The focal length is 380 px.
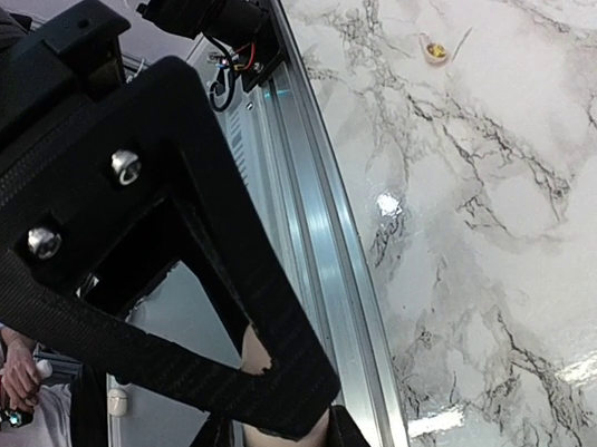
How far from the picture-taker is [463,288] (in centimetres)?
17.9

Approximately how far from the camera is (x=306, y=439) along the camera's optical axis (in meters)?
0.073

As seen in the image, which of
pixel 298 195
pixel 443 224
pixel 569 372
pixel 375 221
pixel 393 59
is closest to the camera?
pixel 569 372

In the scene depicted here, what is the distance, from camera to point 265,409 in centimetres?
6.7

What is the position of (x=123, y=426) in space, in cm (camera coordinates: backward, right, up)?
(-47.6, -25.7, -30.3)

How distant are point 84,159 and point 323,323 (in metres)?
0.212

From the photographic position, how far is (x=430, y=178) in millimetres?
212

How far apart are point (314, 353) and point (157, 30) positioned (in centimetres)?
70.9

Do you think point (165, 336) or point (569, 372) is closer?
point (569, 372)

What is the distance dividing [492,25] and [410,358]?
20.4cm

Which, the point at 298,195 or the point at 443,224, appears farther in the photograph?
the point at 298,195

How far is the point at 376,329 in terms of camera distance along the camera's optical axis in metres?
0.214

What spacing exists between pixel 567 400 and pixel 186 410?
1.127ft

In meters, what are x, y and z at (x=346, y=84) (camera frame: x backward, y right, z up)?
(-0.291, 0.039, 0.110)

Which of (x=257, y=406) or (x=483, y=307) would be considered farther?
(x=483, y=307)

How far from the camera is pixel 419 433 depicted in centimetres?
17.1

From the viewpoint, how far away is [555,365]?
5.25 inches

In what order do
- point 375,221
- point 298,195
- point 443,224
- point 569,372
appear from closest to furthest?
point 569,372, point 443,224, point 375,221, point 298,195

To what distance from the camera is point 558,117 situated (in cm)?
15.8

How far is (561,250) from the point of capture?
0.477ft

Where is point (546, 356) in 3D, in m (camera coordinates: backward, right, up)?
(-0.138, 0.109, -0.057)

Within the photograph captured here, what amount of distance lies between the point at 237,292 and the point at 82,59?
5.9cm
